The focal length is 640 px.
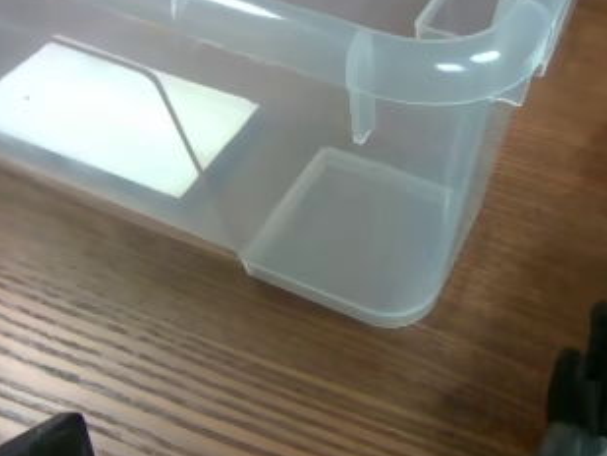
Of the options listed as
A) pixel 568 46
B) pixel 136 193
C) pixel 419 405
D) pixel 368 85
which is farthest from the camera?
pixel 568 46

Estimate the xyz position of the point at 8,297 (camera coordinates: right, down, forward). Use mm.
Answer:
(-109, 26, 263)

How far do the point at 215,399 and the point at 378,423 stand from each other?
0.057m

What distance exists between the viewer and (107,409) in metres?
0.231

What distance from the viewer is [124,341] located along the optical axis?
0.246 metres

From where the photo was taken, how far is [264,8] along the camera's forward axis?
0.445 feet

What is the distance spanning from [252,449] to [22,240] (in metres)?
0.132

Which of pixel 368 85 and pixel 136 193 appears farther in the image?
pixel 136 193

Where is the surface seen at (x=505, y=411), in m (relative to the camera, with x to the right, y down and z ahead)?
(0.070, 0.064, 0.215)

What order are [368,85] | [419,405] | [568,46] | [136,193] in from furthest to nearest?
[568,46]
[136,193]
[419,405]
[368,85]

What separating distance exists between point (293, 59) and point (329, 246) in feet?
0.298

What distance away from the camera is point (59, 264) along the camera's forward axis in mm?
270

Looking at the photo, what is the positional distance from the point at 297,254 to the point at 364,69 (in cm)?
10.9

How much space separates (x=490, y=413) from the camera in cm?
21.5

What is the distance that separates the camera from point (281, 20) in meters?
0.133

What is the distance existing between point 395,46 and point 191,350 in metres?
0.151

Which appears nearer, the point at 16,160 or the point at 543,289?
the point at 543,289

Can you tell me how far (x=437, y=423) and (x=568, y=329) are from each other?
64mm

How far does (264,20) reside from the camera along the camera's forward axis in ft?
0.442

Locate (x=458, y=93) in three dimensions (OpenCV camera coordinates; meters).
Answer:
(0.031, -0.027, 0.124)

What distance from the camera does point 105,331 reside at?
9.85 inches

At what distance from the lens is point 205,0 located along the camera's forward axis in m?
0.141
